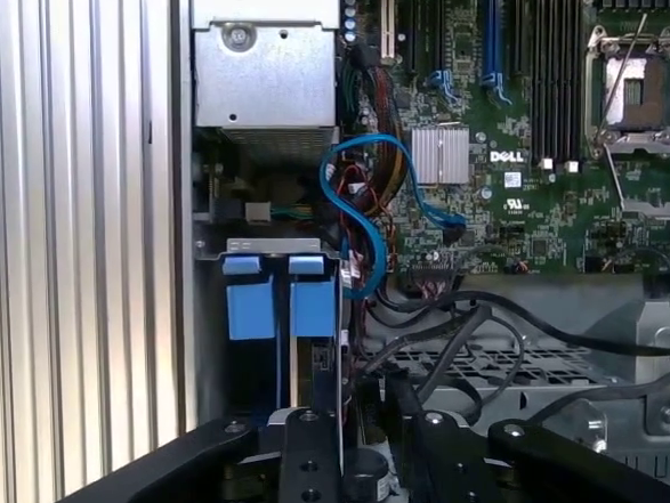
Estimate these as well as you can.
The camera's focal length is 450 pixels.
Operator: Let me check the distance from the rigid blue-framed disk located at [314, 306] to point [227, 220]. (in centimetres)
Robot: 6.4
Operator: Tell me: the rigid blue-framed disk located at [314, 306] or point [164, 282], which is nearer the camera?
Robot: rigid blue-framed disk located at [314, 306]
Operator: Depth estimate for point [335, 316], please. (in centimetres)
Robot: 21.6
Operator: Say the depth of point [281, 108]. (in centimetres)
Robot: 20.0
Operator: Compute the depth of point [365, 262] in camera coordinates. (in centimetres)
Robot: 28.8
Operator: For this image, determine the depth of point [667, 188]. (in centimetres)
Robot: 36.6
